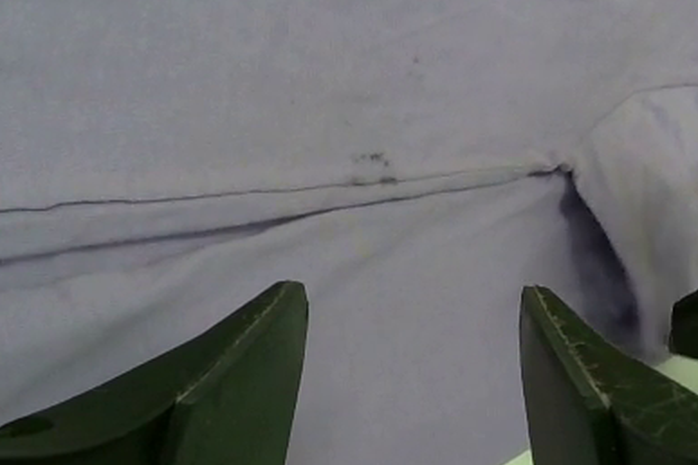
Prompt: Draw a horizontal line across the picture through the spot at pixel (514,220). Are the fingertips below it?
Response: Yes.

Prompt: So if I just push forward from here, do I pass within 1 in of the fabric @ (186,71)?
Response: No.

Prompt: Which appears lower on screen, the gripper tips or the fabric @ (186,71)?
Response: The gripper tips.

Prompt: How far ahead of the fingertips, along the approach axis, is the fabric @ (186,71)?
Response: About 3.1 in.

